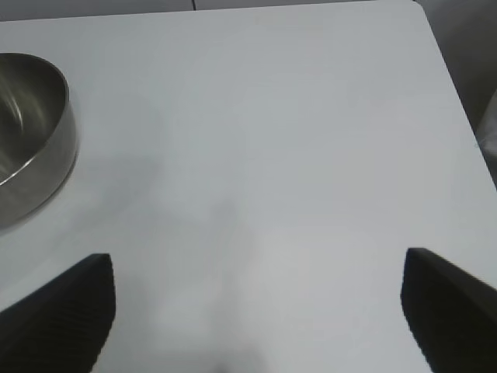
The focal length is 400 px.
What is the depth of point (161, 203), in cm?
39.7
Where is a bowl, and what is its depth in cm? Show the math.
Position in the image: (36, 120)
Edge pixels: (38, 57), (38, 206)
Size in pixels = 206 − 57 = 149 px
Physical size ≈ 15.6 cm
Depth = focal length × physical size / size in pixels = 400 × 15.6 / 149 = 41.9 cm
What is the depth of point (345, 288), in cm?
33.8
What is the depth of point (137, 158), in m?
0.434
